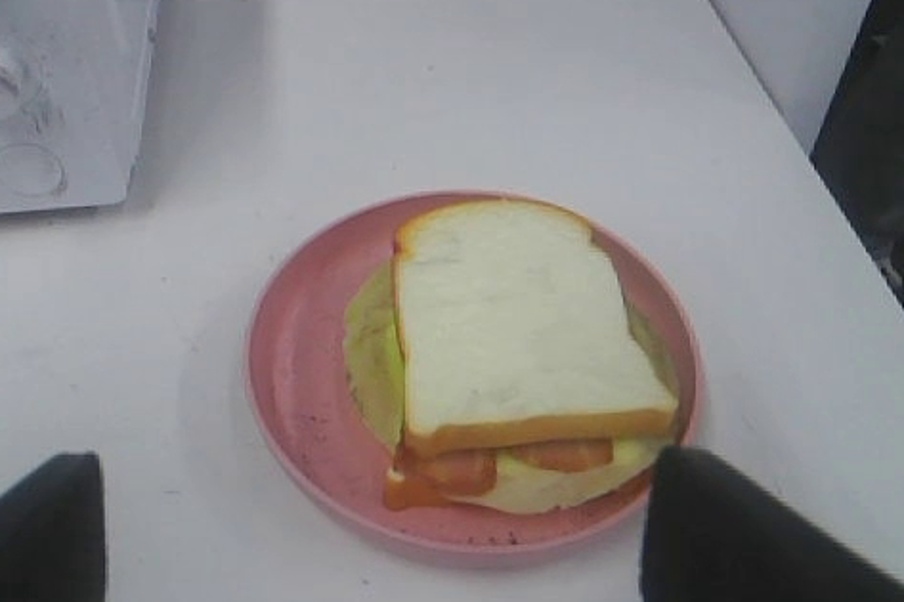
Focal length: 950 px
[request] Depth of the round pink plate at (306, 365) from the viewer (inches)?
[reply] roughly 18.5 inches
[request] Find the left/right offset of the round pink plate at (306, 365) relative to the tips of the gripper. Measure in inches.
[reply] left 1.0 inches
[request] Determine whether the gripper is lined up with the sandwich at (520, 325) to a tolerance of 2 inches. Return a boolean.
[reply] false
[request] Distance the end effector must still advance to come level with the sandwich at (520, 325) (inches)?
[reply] roughly 11.0 inches
